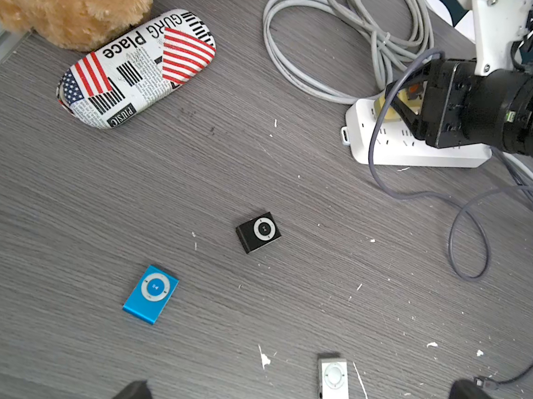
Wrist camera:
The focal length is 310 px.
Question: What is the Euclidean distance between the flag-print case at 124,76 and the white power strip at 397,149?
Answer: 12.0 in.

Question: Who's farther from the camera here, the white power strip at 397,149 or the flag-print case at 124,76?
Answer: The white power strip.

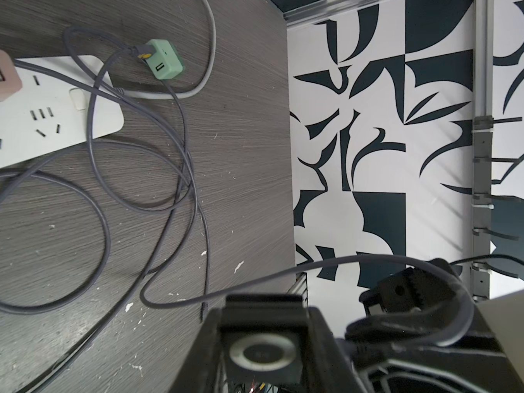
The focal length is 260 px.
Question: What is the Euclidean distance between the green charger at 166,64 and the white power strip at 21,135?
Answer: 6.8 in.

Question: Who's farther from the camera here, the white power strip at 21,135 or the green charger at 166,64?
Answer: The green charger.

